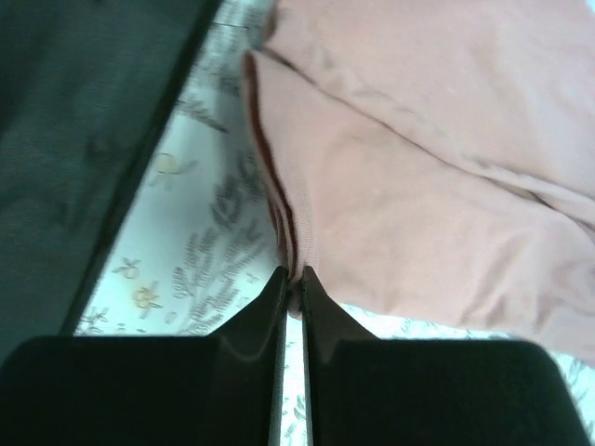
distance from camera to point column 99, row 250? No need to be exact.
It's about 6 inches away.
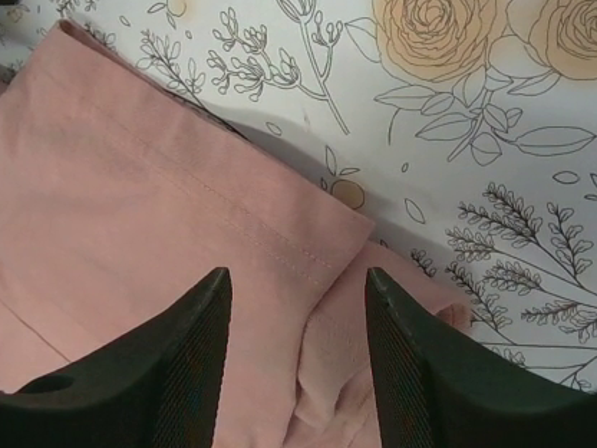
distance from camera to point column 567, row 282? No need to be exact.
It's about 7 inches away.
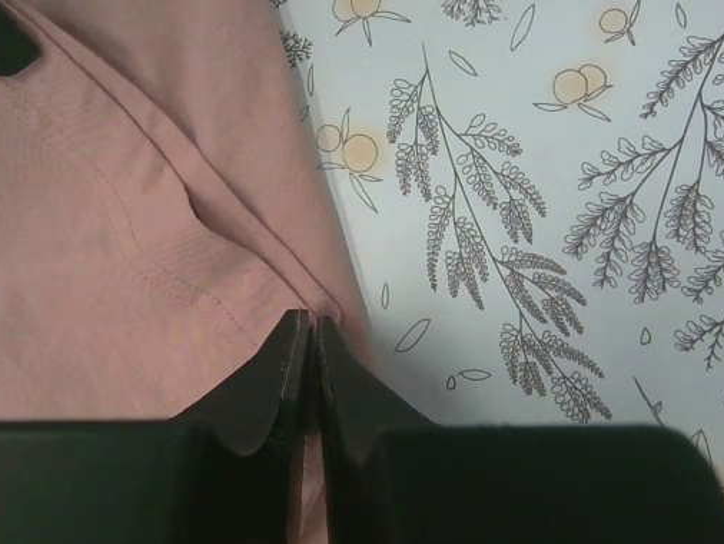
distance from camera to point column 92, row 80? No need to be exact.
It's about 6 inches away.
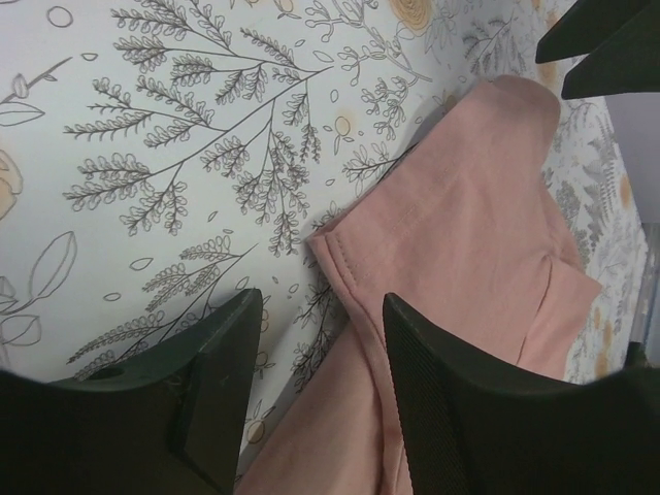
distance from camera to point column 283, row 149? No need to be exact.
It's about 6 inches away.
